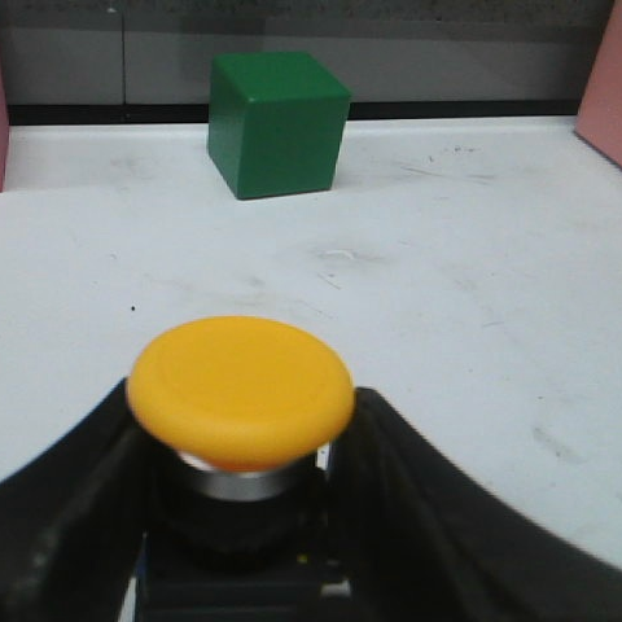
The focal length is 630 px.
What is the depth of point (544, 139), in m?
0.374
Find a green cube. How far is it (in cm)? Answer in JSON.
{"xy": [279, 106], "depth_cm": 26.6}
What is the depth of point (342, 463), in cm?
10.6
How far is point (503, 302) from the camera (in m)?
0.253
